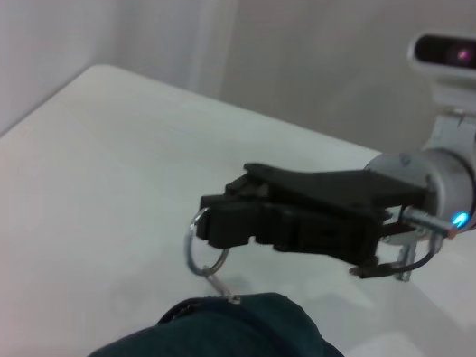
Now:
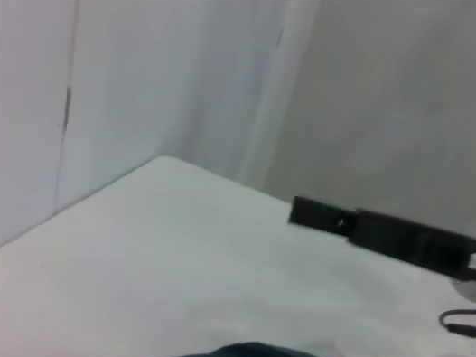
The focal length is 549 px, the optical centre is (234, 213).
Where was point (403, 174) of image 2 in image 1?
[366, 50]
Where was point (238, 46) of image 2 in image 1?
out of view
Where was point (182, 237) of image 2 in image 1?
[120, 160]
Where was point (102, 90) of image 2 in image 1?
[4, 7]
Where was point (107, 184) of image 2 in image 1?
[35, 108]
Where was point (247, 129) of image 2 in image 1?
[194, 18]
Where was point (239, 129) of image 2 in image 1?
[185, 19]
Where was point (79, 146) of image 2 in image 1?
out of view
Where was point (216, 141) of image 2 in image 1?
[159, 37]
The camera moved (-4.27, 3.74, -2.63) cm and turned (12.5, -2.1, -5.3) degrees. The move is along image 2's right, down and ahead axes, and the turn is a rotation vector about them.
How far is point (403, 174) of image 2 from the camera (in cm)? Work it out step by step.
Match in image 1: (366, 50)
Lens distortion: small
Without the rotation = (366, 50) rotated by (-12.5, 2.1, 5.3) degrees = (391, 186)
Parallax in x = 391 - 403 = -12 px
Pixels from centre = 391 - 234 = 157 px
Depth = (focal length · move right - pixels from centre · move ahead) / parallax = (549 · (-4.27) - 157 · (-2.63)) / (-12) = (-2344.23 - (-412.91)) / (-12) = -1931.32 / (-12) = 160.9 cm
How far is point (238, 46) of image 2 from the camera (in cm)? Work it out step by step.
Match in image 1: out of view, so can't triangulate
Depth ≈ 96.7 cm
